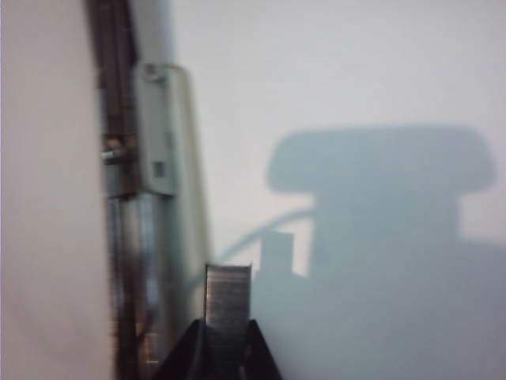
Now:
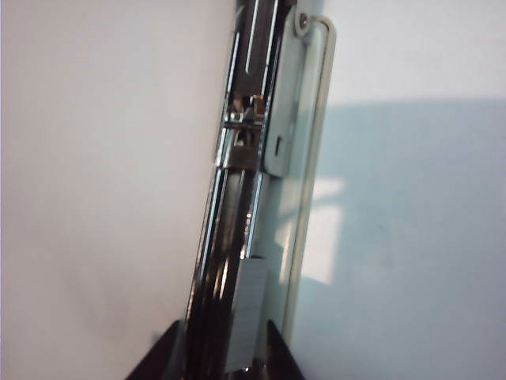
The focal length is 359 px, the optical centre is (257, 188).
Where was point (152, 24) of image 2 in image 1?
[55, 75]
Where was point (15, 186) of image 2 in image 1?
out of view
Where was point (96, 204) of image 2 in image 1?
[10, 239]
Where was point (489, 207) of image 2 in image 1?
[328, 211]
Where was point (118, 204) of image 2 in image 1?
[29, 237]
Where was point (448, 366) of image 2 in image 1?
[311, 347]
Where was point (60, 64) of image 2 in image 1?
out of view
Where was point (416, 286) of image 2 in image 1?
[281, 281]
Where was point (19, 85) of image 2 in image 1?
out of view
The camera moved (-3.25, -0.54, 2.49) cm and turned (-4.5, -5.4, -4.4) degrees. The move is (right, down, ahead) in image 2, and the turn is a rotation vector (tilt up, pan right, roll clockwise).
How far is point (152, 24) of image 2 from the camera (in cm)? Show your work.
Match in image 1: (55, 75)
Lens distortion: small
With the camera's turn undone = (55, 75) rotated by (4.5, 5.4, 4.4) degrees = (102, 35)
Disparity in x = 102 - 152 = -50 px
Pixels from centre = 102 - 257 = -155 px
Depth = (focal length * move right - pixels from centre * move ahead) / disparity = (359 * (-3.25) - (-155) * 2.49) / (-50) = (-1166.75 - (-385.95)) / (-50) = -780.8 / (-50) = 15.6 cm
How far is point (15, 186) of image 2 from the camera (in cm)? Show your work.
Match in image 1: out of view, so can't triangulate
Depth ~ 18.5 cm
